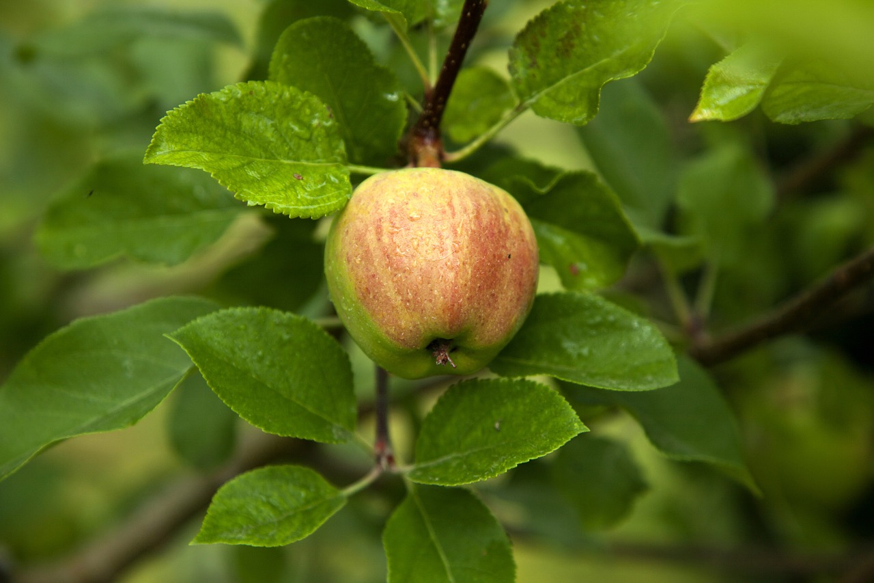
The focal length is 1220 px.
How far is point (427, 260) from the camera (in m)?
0.36
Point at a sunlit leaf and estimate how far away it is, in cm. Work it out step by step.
Position in the image: (134, 215)
Endpoints: (40, 227), (241, 205)
Apparent size = √((241 - 40)² + (227 - 205)²) = 202 px
Physical size ≈ 7.8 cm
Depth = focal length × physical size / apparent size = 1220 × 7.8 / 202 = 47.1 cm
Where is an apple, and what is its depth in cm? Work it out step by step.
Position in the image: (431, 270)
Endpoints: (346, 206), (515, 331)
Apparent size = √((515 - 346)² + (331 - 206)²) = 210 px
Physical size ≈ 6.3 cm
Depth = focal length × physical size / apparent size = 1220 × 6.3 / 210 = 36.6 cm
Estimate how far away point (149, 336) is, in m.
0.42
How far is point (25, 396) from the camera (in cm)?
41.4
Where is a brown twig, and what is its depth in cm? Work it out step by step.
Position in the image: (383, 423)
Endpoints: (379, 366), (384, 468)
Apparent size = √((384 - 379)² + (468 - 366)²) = 102 px
Physical size ≈ 3.6 cm
Depth = focal length × physical size / apparent size = 1220 × 3.6 / 102 = 43.1 cm
